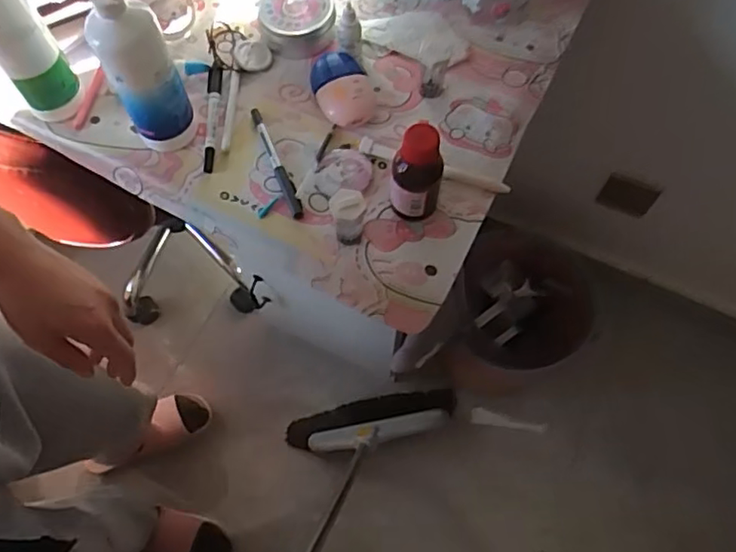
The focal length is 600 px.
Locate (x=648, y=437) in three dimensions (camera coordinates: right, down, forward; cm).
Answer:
(55.2, 31.8, 121.8)

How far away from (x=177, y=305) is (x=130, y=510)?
47.5 centimetres

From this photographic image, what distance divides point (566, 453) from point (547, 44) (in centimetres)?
84.1

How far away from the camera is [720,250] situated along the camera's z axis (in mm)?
1196

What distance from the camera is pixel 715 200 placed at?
3.771ft

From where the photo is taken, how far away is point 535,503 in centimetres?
117.0

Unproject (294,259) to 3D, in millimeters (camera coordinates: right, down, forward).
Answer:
(-69, -16, 560)

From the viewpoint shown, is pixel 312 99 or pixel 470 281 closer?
pixel 312 99

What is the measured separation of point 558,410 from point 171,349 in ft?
2.73

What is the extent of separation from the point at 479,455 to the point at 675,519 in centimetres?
37.8

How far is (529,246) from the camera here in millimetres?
1097

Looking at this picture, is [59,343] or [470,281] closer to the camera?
[59,343]

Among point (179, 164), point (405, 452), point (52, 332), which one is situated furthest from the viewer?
point (405, 452)

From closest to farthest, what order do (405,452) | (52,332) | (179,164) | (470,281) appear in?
1. (52,332)
2. (179,164)
3. (470,281)
4. (405,452)

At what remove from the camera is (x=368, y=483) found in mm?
1197

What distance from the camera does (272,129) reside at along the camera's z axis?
604mm

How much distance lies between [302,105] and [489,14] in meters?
0.22

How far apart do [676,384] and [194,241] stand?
103.9 cm

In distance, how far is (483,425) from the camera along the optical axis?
4.031 feet

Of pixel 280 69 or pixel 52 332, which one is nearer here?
pixel 52 332

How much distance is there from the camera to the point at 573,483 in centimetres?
118.5

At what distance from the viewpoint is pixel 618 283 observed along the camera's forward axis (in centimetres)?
125.9

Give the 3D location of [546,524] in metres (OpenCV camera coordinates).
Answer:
(0.336, 0.470, 1.159)
